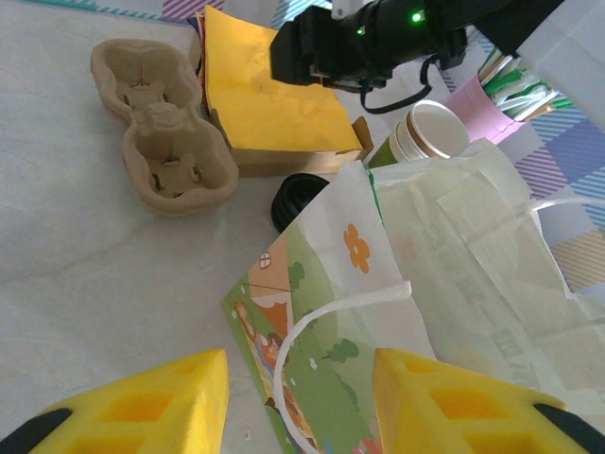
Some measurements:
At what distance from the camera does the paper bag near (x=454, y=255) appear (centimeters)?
around 28.0 centimetres
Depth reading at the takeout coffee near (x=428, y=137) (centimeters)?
around 42.3 centimetres
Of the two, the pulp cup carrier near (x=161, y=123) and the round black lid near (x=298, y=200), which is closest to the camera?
the pulp cup carrier
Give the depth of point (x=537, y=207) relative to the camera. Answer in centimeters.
around 23.5 centimetres
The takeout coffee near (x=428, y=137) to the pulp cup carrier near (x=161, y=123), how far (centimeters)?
around 29.4 centimetres
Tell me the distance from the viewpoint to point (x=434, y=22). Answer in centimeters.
around 26.6 centimetres
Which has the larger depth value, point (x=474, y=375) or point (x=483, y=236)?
point (x=483, y=236)
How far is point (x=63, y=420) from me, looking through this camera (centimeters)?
around 6.0 centimetres
